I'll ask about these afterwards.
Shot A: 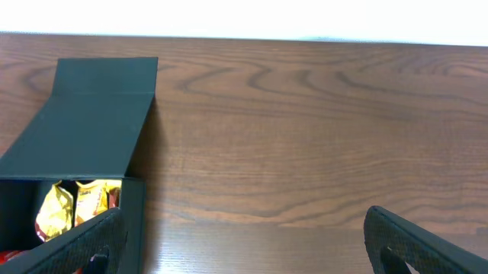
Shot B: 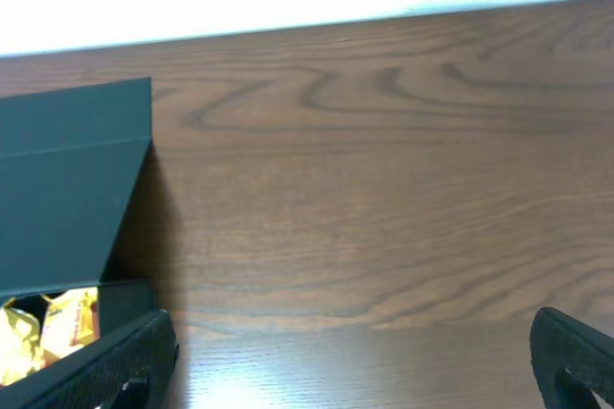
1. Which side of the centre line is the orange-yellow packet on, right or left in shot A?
left
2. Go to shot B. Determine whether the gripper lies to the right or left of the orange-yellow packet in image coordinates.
right
